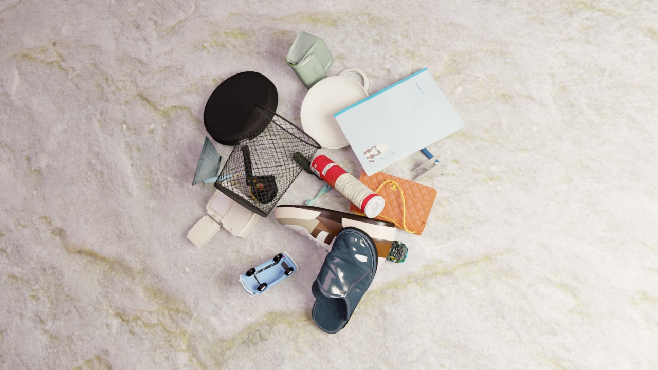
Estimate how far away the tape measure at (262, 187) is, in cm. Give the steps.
Edge pixels: (249, 189), (277, 189)
Real size across the view ≈ 7.1 cm
Size in pixels = 277 − 249 = 28 px
Focal length ≈ 470 px
Distance = focal length × real size / size in pixels = 470 × 7.1 / 28 = 119.2 cm
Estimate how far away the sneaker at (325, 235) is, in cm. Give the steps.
Edge pixels: (274, 217), (407, 247)
Real size across the view ≈ 30.5 cm
Size in pixels = √((407 − 274)² + (247 − 217)²) = 136 px
Distance = focal length × real size / size in pixels = 470 × 30.5 / 136 = 105.4 cm
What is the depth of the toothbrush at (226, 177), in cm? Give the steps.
Edge pixels: (203, 182), (244, 173)
Real size across the view ≈ 11.5 cm
Size in pixels = √((244 − 203)² + (182 − 173)²) = 42 px
Distance = focal length × real size / size in pixels = 470 × 11.5 / 42 = 128.7 cm
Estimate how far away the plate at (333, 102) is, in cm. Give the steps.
Edge pixels: (342, 71), (342, 147)
Real size across the view ≈ 19.0 cm
Size in pixels = 147 − 71 = 76 px
Distance = focal length × real size / size in pixels = 470 × 19.0 / 76 = 117.5 cm
